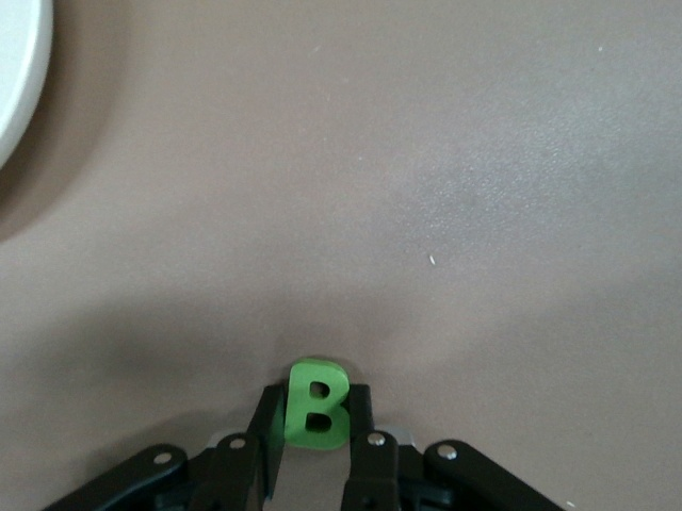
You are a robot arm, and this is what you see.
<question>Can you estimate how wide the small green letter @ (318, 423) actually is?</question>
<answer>2.0 cm</answer>
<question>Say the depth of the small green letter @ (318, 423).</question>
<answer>15.7 cm</answer>
